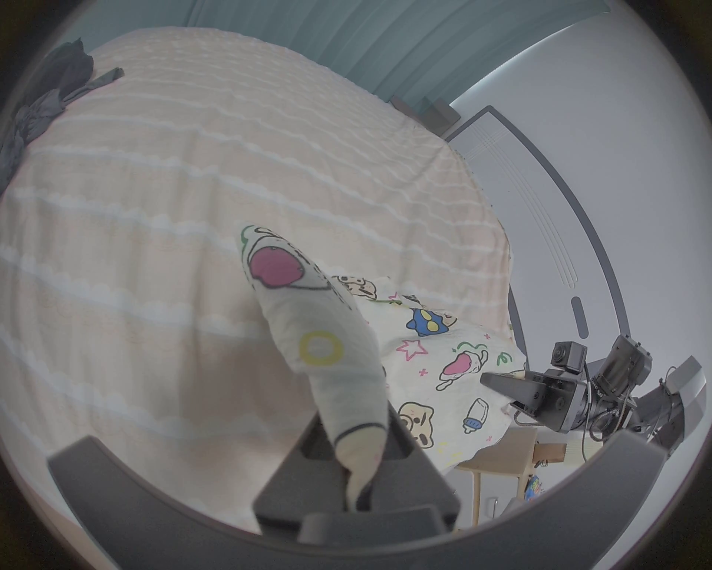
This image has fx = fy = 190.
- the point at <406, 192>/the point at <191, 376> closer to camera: the point at <191, 376>
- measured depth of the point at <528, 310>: 0.606 metres
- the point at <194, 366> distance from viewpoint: 0.103 metres
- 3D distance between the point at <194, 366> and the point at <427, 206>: 0.517 metres
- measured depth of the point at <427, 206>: 0.446 metres
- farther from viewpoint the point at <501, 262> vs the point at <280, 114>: the point at <501, 262>
